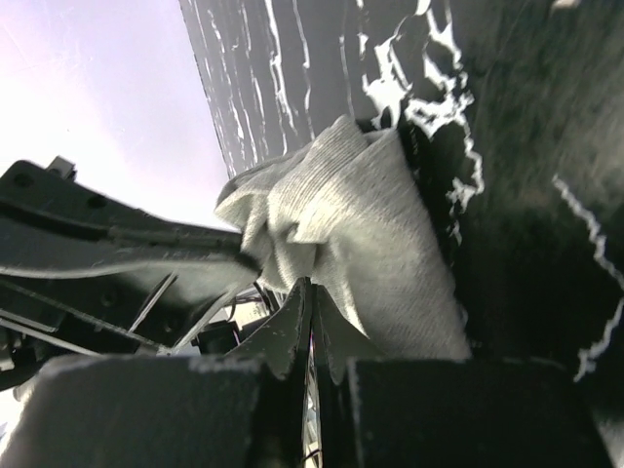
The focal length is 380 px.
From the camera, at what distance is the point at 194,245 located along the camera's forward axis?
0.473ft

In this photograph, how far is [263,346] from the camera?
0.082 m

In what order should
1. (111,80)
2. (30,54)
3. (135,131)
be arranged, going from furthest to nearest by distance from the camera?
1. (135,131)
2. (111,80)
3. (30,54)

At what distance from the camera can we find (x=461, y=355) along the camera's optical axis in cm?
10.3

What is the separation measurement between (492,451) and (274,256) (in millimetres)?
122

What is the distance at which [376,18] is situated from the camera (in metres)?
0.094

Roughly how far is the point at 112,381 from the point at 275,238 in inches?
4.10

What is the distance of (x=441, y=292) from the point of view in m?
0.102

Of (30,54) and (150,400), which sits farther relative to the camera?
(30,54)

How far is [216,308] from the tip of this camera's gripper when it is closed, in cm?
4.5

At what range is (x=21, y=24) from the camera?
480mm

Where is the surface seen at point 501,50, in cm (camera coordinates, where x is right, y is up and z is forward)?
(3.1, 3.2, 6.4)

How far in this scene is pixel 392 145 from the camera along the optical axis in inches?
3.96

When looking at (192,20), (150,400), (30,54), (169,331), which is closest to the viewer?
(150,400)

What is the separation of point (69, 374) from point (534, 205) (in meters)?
0.073

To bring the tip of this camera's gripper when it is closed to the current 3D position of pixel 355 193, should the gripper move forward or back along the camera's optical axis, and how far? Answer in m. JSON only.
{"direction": "back", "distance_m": 0.048}

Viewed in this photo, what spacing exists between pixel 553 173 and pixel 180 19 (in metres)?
0.604

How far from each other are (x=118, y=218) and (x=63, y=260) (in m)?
0.026

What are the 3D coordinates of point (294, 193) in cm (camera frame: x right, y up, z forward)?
(-0.6, 1.3, 11.4)

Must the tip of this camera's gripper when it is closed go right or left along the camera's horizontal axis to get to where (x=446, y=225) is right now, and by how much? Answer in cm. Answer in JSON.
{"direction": "right", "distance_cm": 3.5}

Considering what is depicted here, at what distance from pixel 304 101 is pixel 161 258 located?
89 mm

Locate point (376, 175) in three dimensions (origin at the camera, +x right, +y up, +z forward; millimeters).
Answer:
(16, 16, 101)

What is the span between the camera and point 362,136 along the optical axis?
109mm

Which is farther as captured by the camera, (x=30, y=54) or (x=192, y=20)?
(x=30, y=54)

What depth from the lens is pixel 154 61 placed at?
561mm

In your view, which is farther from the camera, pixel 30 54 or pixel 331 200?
pixel 30 54

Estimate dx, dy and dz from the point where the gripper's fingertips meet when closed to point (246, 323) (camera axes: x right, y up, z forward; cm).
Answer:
(-11.5, -12.3, 49.0)
